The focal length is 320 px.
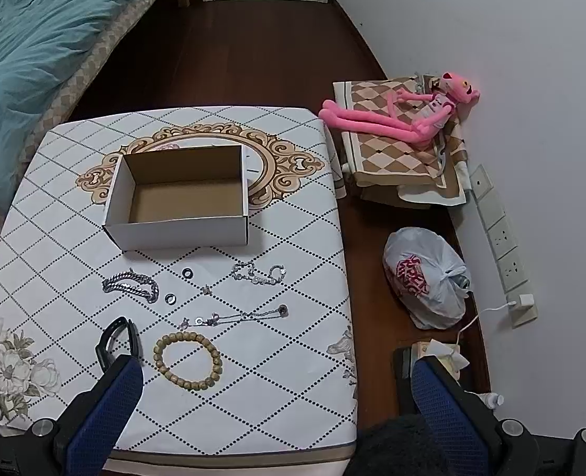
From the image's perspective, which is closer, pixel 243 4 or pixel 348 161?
pixel 348 161

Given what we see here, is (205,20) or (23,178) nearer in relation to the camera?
(23,178)

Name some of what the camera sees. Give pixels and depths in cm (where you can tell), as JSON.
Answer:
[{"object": "black watch band", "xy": [118, 340]}, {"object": "patterned table", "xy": [295, 382], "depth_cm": 35.0}, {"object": "thin necklace", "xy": [234, 317]}, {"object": "silver chain bracelet", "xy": [131, 285]}, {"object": "wooden bead bracelet", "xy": [187, 362]}, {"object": "white plastic bag", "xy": [428, 279], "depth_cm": 73.4}]

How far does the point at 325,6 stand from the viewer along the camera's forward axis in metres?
2.013

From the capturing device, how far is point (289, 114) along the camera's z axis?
0.575 meters

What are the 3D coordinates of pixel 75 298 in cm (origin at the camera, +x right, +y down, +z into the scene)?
(-29.6, 7.7, 36.2)

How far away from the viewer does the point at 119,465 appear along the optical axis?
0.906 feet

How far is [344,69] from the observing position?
149.2 centimetres

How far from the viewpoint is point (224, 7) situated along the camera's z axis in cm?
184.5

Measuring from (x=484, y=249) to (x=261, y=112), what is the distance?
68.5cm

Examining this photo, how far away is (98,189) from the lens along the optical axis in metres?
0.453

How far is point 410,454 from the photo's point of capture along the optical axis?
304 mm

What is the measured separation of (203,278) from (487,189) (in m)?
0.772

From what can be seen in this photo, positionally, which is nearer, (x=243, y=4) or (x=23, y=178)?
(x=23, y=178)

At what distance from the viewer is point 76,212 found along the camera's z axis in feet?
1.404

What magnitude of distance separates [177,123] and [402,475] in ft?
2.109

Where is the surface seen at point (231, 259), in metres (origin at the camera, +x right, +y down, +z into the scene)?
(-0.081, 0.028, 0.418)

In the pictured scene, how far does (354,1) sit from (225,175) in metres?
1.840
